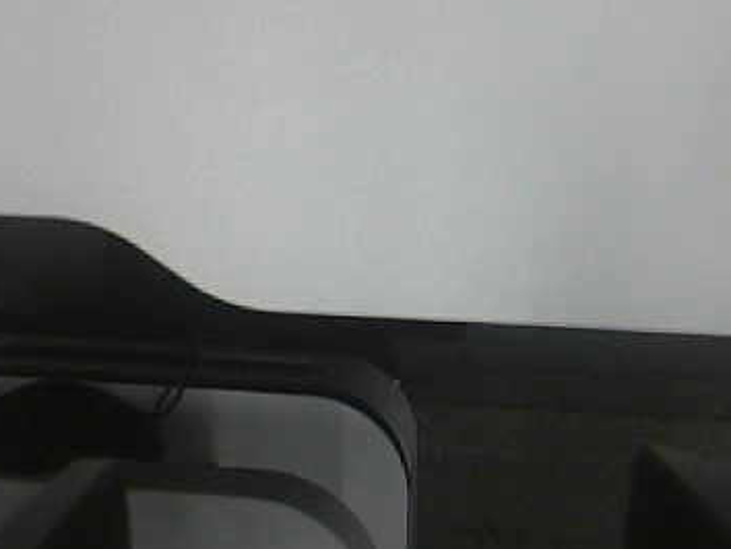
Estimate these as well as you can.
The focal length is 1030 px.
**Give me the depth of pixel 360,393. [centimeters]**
I'd say 93.9 cm.

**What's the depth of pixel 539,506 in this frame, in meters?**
The camera is 1.153 m from pixel 539,506.

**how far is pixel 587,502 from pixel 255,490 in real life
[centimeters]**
They're about 88.6 cm apart.

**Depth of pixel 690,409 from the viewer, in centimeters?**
It's about 111.4 cm away.

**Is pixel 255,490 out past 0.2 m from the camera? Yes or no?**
Yes.

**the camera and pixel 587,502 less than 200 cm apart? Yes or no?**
Yes.

